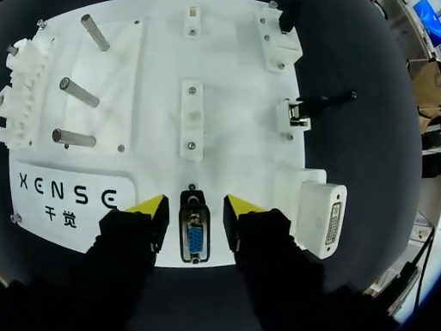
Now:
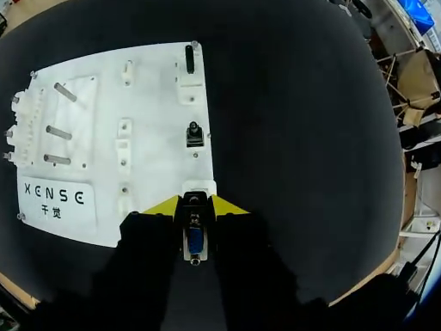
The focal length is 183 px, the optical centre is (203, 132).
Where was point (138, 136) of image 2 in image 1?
[211, 106]
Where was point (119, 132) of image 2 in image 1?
[182, 99]
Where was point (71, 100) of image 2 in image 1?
[102, 47]
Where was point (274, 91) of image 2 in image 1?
[348, 75]
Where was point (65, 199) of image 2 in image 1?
[85, 200]
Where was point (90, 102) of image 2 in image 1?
[133, 54]
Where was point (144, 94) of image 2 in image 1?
[219, 50]
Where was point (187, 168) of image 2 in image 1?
[279, 155]
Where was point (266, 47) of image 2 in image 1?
[335, 28]
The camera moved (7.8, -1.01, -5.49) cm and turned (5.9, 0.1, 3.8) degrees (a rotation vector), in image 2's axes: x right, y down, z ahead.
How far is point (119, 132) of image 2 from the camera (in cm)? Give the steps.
In image 1: (182, 99)
Lens distortion: too large to triangulate
Depth by eye ≈ 19.1 cm
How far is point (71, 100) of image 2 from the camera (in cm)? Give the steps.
In image 1: (102, 47)
Lens distortion: too large to triangulate
Depth by eye ≈ 18.6 cm
